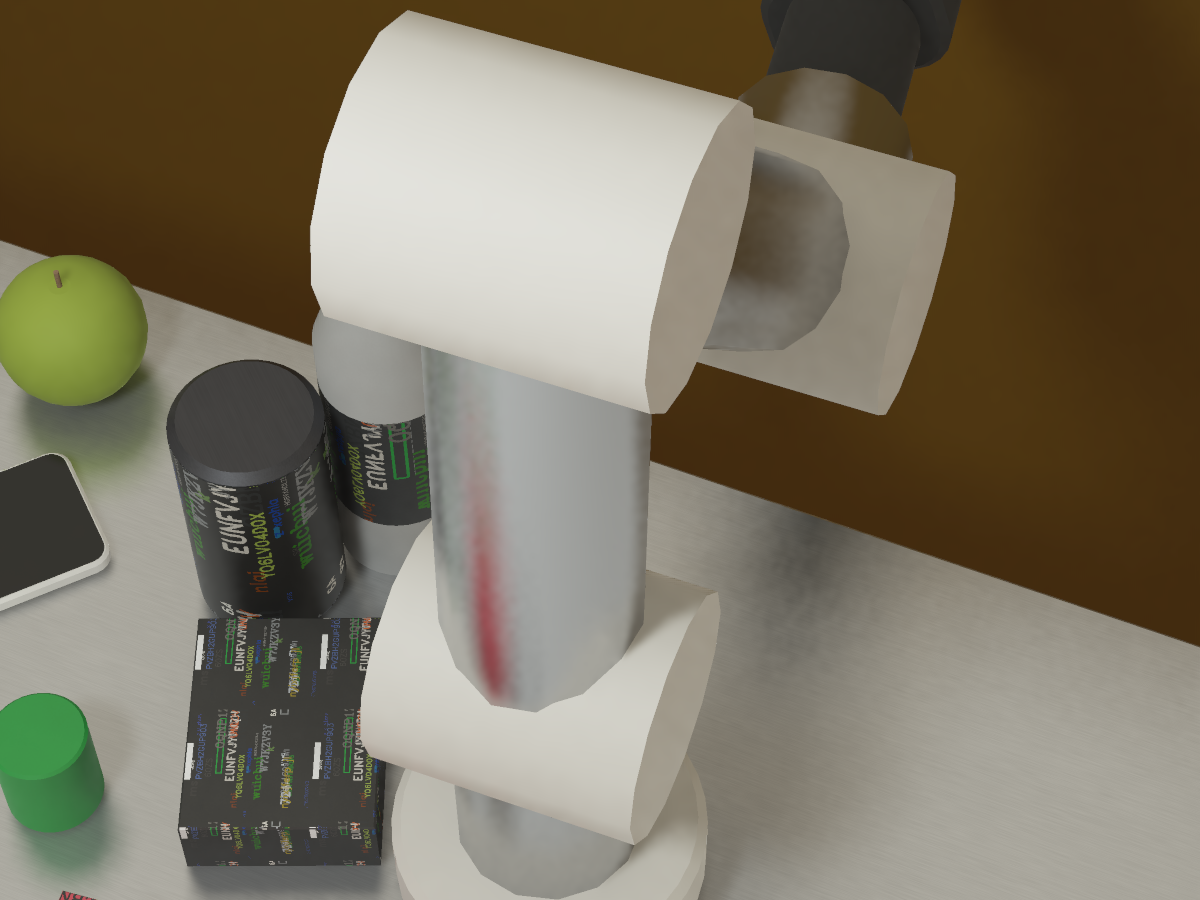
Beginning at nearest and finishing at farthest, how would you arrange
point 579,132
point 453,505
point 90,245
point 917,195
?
point 579,132 → point 453,505 → point 917,195 → point 90,245

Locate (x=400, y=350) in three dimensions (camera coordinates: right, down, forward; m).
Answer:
(-0.081, -0.041, 1.143)

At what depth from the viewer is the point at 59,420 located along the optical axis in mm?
1316

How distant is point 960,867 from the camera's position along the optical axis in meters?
1.18

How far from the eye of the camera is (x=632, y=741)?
3.295ft

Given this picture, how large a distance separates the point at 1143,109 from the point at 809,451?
16.65 inches

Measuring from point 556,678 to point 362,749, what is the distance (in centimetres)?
20.0

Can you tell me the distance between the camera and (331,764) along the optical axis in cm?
116.9

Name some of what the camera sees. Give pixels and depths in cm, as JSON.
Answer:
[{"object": "cylinder", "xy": [48, 763], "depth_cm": 115.3}]

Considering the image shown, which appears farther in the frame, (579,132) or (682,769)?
(682,769)

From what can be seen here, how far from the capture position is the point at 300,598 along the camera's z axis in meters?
1.23

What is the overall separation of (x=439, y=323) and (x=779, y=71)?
0.35 m

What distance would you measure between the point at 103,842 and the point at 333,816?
0.11 m

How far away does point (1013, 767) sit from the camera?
1.20 metres

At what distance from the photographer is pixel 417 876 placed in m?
1.14

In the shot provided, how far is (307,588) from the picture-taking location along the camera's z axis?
1223mm

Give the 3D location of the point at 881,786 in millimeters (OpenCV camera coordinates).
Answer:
(121, 144, 1199)

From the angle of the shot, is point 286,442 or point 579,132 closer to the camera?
point 579,132
